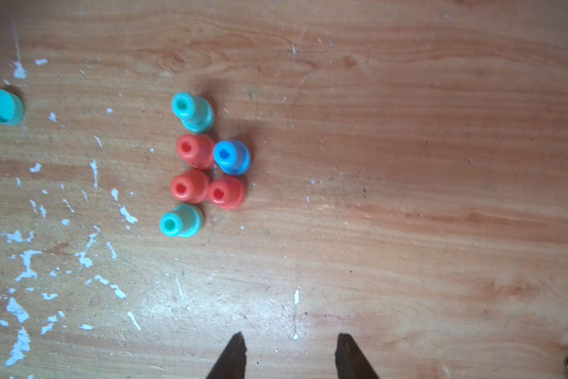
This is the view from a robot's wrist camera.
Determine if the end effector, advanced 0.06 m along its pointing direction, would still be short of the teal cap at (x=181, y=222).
Yes.
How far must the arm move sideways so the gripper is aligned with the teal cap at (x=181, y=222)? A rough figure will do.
Left 8 cm.
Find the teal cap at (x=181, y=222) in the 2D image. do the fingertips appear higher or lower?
Lower.
